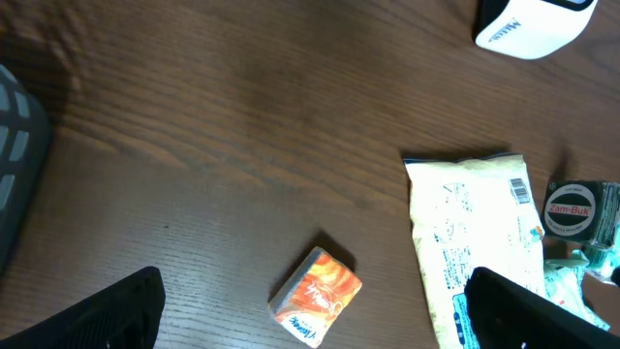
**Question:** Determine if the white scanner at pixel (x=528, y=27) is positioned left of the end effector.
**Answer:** no

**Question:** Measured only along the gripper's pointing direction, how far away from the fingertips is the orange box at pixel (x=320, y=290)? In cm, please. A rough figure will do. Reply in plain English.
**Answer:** Only counting the approach direction, the orange box at pixel (x=320, y=290) is forward of the fingertip plane by 13 centimetres.

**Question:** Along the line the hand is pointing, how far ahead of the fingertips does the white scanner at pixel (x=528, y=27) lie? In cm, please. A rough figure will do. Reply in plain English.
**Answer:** Only counting the approach direction, the white scanner at pixel (x=528, y=27) is forward of the fingertip plane by 26 centimetres.

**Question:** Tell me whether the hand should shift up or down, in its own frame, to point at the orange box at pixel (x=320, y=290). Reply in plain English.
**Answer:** In the gripper frame, pointing straight at the orange box at pixel (x=320, y=290) requires the gripper to move down.

